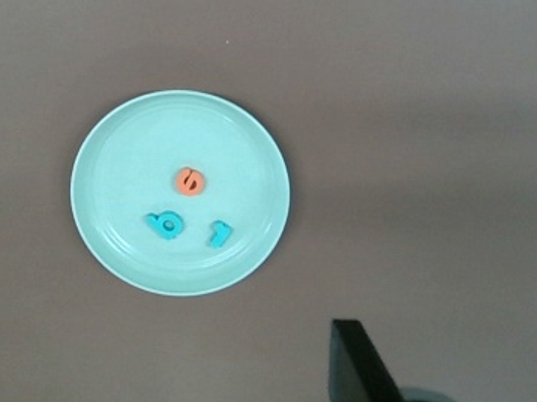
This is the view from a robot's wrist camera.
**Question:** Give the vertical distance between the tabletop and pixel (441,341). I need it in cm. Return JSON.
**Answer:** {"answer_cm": 0.0}

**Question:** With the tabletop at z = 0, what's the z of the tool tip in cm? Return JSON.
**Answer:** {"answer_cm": 37.2}

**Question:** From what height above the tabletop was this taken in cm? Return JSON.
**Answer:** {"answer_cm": 51.7}

